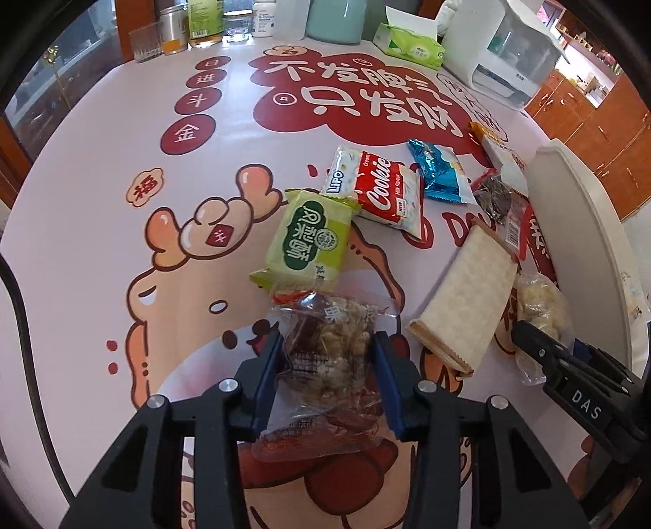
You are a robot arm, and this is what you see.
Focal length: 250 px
Distance from camera: which is greater, pixel 320,242 or pixel 301,399? Reply in plain English. -> That would be pixel 320,242.
Compute the depth of pixel 359,135 in camera coordinates. (in centimeters) Reply in plain English. -> Pixel 359,135 sits about 20.3 cm away.
Which of these is closer to the viewer: pixel 267,396 or pixel 261,453? Reply in plain English. -> Pixel 267,396 is nearer.
Which one is more in the foreground, pixel 138,143 or pixel 112,315? Reply in plain English. -> Going with pixel 112,315.
How far do you reckon pixel 138,143 is from pixel 359,135, in centimeters? Reply in plain English. -> Best guess: 21.3 cm.
Give the 3D distance separating pixel 301,399 and pixel 261,453. (in centimeters) Reply in plain English. -> approx 4.5 cm
